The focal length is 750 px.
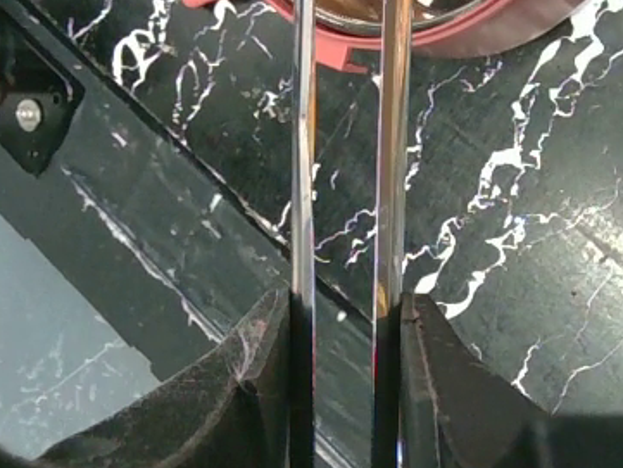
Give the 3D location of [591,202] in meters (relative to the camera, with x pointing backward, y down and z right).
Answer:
(-0.307, -0.013, 0.119)

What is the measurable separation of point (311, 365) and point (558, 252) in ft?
0.791

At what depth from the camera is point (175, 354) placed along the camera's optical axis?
445 millimetres

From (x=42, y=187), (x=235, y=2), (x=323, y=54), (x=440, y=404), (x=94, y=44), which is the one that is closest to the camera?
(x=440, y=404)

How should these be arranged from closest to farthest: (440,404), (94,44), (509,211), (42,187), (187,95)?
(440,404)
(509,211)
(187,95)
(94,44)
(42,187)

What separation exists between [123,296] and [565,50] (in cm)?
29.2

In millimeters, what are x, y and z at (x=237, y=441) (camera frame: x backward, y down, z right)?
(-76, 21, -7)

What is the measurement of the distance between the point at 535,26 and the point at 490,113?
61 millimetres

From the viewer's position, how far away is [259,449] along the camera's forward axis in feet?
0.238

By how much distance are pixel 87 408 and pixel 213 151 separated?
0.649 ft

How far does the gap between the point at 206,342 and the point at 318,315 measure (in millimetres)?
314

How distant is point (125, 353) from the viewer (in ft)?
1.536

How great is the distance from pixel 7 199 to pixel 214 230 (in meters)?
0.168

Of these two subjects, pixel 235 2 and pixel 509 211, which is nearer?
pixel 509 211

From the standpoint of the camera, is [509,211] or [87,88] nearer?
[509,211]

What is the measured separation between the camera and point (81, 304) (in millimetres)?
483

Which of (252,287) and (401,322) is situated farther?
(252,287)

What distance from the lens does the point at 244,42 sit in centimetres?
39.0

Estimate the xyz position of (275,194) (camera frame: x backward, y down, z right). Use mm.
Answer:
(-393, -21, -18)

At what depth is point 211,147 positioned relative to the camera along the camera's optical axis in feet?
1.350

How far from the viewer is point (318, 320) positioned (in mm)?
124

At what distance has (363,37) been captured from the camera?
25.3 cm

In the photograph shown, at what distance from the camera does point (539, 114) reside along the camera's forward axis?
1.030 ft
